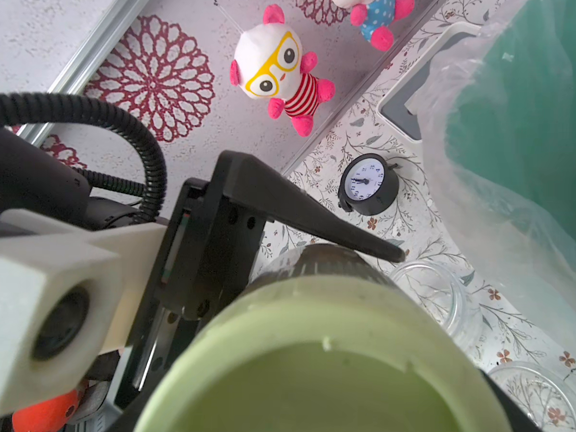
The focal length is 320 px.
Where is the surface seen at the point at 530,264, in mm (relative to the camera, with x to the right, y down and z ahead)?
(100, 19, 123)

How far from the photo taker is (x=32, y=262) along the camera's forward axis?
0.242 ft

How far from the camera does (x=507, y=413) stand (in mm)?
71

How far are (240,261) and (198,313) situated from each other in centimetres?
2.7

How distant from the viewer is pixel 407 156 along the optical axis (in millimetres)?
505

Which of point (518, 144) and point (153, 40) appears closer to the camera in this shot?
point (518, 144)

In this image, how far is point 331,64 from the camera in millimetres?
664

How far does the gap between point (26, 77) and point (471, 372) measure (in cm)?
67.0

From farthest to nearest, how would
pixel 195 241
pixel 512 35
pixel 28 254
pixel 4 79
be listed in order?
pixel 4 79
pixel 512 35
pixel 195 241
pixel 28 254

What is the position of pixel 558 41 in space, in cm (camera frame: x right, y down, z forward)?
(16.7, -10.1, 17.9)

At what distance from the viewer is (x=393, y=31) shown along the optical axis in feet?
1.983

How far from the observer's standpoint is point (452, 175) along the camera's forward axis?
6.15 inches

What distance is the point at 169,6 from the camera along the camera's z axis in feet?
1.744

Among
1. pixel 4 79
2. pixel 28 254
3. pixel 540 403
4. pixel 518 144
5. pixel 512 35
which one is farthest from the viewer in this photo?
pixel 4 79

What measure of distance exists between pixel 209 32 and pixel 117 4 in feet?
0.453

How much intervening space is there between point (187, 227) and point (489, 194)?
134 millimetres

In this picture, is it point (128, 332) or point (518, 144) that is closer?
point (128, 332)

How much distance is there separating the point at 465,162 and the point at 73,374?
0.617 feet

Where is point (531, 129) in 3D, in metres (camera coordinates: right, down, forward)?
(0.169, -0.056, 0.205)

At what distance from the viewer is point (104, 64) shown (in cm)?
55.1

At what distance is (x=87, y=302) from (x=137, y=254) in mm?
46

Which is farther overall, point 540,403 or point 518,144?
point 540,403

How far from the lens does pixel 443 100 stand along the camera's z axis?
0.590 ft
